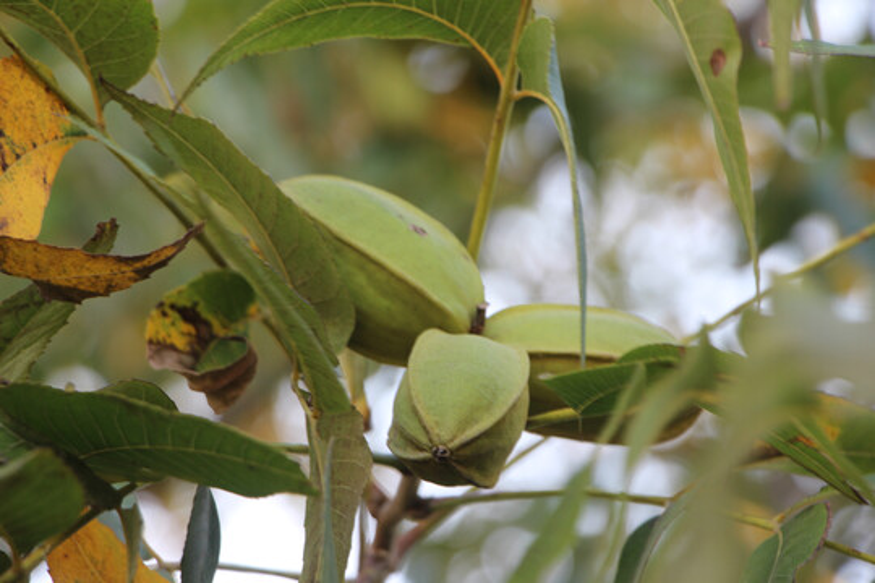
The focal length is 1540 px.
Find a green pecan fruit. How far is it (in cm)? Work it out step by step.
Position in the image: (391, 264)
Opposite edges: (316, 177), (456, 332)
Size in the image = √((456 − 316)² + (332 − 177)²) = 209 px
Physical size ≈ 4.2 cm
Distance = focal length × physical size ÷ size in the image = 1540 × 4.2 ÷ 209 = 30.9 cm
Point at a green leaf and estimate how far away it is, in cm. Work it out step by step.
Position in the image: (553, 99)
Opposite edges: (537, 18), (585, 358)
Size in the image = √((585 − 537)² + (358 − 18)²) = 343 px
Physical size ≈ 6.8 cm
Distance = focal length × physical size ÷ size in the image = 1540 × 6.8 ÷ 343 = 30.5 cm
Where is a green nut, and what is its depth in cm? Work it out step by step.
Position in the image: (564, 355)
Opposite edges: (486, 319), (699, 410)
Size in the image = √((699 − 486)² + (410 − 319)²) = 232 px
Physical size ≈ 4.6 cm
Distance = focal length × physical size ÷ size in the image = 1540 × 4.6 ÷ 232 = 30.5 cm
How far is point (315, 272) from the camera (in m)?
0.297
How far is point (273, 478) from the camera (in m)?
0.252
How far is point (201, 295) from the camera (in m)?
0.322
